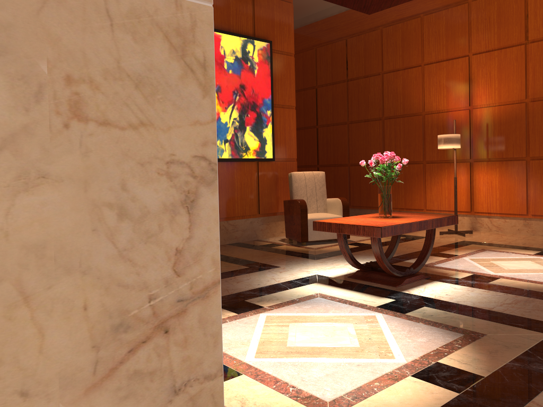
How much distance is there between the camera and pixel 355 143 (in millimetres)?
8812

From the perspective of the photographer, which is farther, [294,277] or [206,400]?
[294,277]

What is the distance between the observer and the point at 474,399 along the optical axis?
1964 millimetres

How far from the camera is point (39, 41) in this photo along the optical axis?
0.48 m

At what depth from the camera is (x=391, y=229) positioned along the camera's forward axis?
3.63m

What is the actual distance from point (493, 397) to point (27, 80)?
2157 millimetres

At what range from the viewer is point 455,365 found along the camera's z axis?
2.30 m

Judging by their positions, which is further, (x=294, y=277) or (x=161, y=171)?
(x=294, y=277)

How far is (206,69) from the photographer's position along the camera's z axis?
0.61m

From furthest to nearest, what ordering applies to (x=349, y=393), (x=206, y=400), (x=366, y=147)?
(x=366, y=147) → (x=349, y=393) → (x=206, y=400)

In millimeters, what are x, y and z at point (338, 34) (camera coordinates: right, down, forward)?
(1286, -2900, 9079)

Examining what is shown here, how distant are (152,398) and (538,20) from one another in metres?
7.33

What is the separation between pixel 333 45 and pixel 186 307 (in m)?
9.09

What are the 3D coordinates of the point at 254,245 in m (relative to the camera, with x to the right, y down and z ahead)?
(-0.23, 0.81, 6.24)

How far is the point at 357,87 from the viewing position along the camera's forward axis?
28.6ft

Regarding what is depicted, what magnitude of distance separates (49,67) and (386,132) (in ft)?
26.7

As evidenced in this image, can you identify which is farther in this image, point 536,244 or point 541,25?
point 541,25

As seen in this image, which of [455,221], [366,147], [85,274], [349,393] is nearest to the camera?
[85,274]

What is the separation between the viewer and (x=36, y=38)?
480 millimetres

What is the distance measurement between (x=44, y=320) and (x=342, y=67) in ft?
29.4

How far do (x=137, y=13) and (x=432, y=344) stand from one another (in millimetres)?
2527

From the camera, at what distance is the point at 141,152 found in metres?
0.55

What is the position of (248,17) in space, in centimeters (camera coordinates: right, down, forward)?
(-32, -235, 660)
